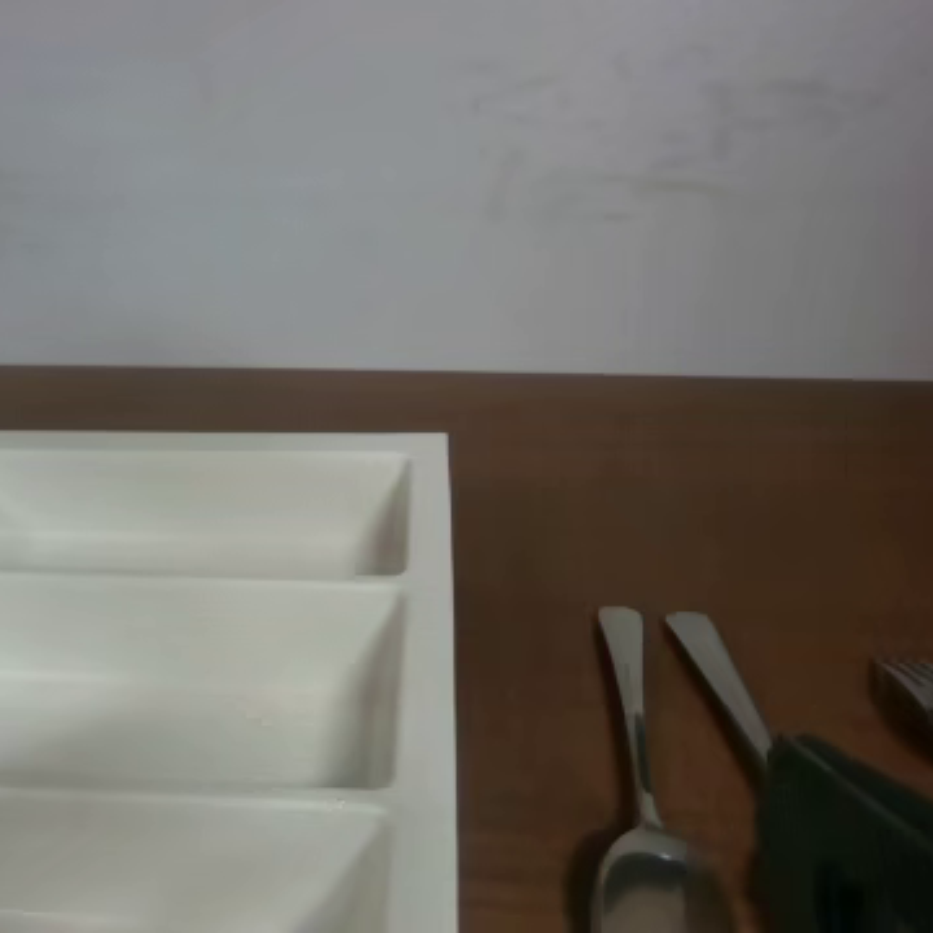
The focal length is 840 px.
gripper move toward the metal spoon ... right: 0.095 metres, down: 0.158 metres, forward: 0.109 metres
